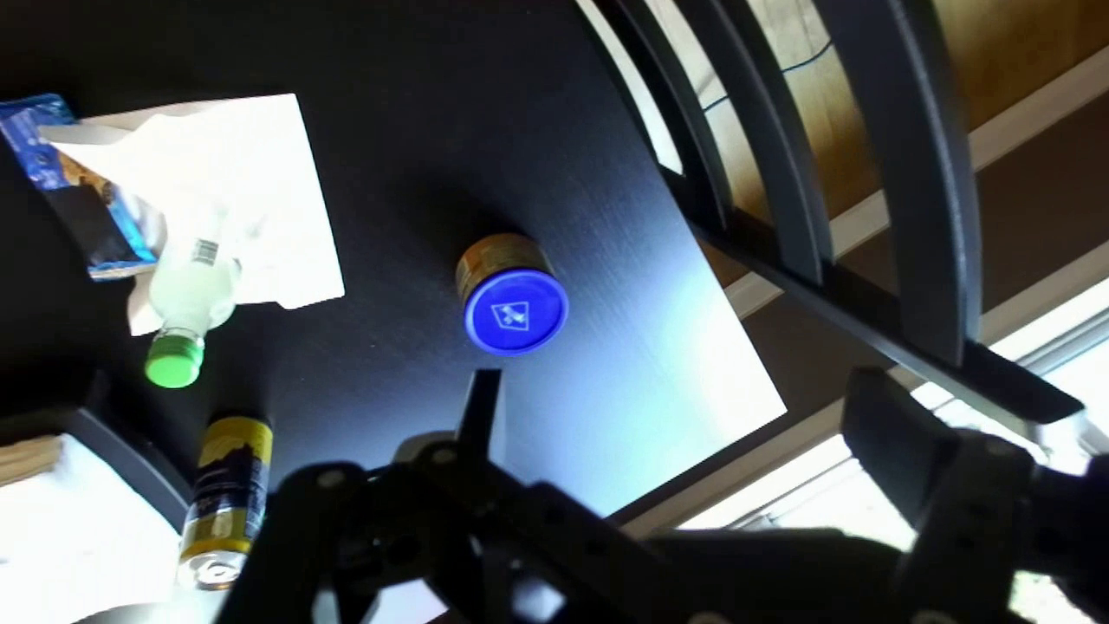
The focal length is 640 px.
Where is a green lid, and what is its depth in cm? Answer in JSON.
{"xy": [175, 356], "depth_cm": 34.2}
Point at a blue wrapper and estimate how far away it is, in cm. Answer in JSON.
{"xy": [82, 196], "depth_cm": 41.9}
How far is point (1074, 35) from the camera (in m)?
1.66
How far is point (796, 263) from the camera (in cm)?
54.8
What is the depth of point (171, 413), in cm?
57.2
